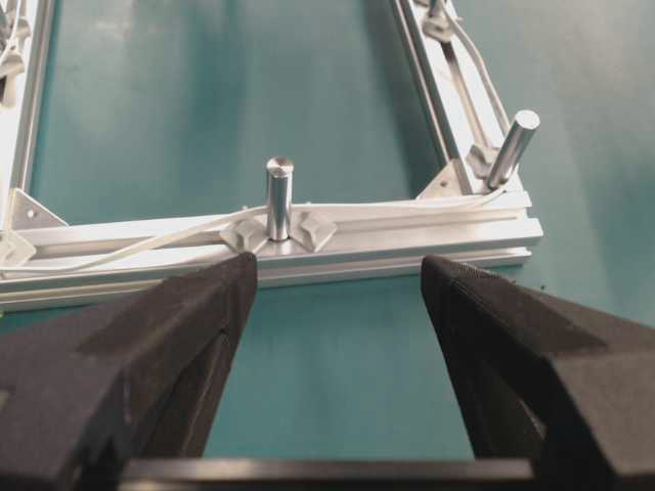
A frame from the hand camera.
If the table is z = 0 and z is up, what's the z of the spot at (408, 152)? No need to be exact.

0 inches

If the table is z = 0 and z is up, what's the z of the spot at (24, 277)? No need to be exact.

1 inch

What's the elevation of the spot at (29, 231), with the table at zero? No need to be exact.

1 inch

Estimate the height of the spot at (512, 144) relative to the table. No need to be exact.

3 inches

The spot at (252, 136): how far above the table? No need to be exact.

0 inches

